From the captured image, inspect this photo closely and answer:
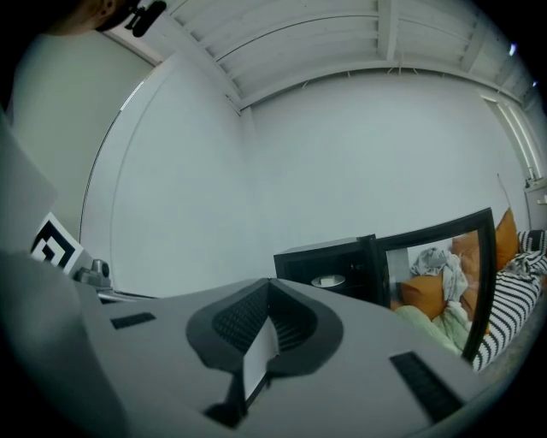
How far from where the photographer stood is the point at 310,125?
3.346 ft

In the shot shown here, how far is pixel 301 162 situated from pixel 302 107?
0.68m

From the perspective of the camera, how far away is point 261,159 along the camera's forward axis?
3.805 feet

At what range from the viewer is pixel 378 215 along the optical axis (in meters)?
0.74

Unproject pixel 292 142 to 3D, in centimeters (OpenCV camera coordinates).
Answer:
(18.1, -66.9, 106.4)

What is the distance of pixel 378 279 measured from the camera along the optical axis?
31.1cm

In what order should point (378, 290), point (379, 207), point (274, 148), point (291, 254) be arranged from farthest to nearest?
point (274, 148) > point (379, 207) > point (291, 254) > point (378, 290)

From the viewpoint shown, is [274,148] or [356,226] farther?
[274,148]

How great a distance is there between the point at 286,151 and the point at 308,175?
12.55 inches

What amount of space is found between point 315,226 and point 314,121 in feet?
3.18

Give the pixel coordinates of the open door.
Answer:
(436, 257)

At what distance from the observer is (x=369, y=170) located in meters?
0.79

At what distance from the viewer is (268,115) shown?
121.7 cm

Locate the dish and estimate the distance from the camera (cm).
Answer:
(327, 281), 50.0 cm

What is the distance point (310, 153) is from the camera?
0.99 meters

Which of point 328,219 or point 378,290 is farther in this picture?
point 328,219

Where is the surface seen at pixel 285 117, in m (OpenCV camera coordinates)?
(0.128, -1.019, 1.136)

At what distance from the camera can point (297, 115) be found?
108.9 cm

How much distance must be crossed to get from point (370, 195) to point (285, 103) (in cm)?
129.9
